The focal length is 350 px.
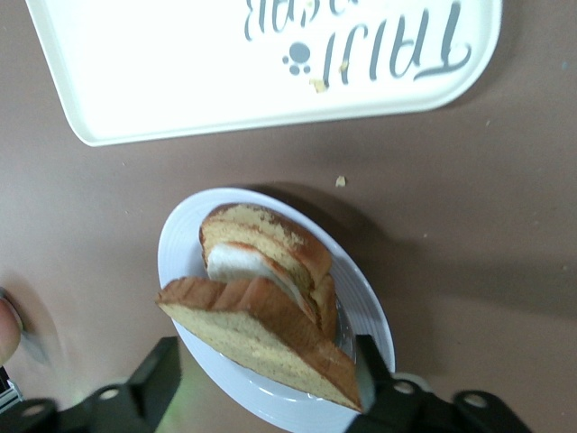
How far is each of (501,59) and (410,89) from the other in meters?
0.043

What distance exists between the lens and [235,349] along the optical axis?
224mm

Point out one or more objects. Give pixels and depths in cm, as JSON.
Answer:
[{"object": "plate", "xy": [178, 248], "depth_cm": 29.6}]

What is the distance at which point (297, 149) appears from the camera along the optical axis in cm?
24.0

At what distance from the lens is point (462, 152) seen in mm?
187

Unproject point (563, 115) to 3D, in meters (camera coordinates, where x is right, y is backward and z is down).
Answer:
(0.126, -0.159, -0.047)

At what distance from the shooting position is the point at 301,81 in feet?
0.714

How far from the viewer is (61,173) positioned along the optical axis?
1.392ft

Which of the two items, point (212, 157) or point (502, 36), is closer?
point (502, 36)

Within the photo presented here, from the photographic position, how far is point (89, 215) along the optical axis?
42.3 centimetres

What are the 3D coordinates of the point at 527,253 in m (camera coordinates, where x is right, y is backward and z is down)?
(0.128, -0.186, 0.019)

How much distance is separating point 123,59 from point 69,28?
0.244 feet

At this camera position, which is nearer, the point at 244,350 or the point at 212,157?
the point at 244,350

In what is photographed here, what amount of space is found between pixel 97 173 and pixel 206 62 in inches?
8.23

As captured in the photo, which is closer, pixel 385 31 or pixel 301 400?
pixel 385 31

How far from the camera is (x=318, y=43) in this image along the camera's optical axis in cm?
20.4

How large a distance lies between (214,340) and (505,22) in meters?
0.238

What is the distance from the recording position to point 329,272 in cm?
22.2
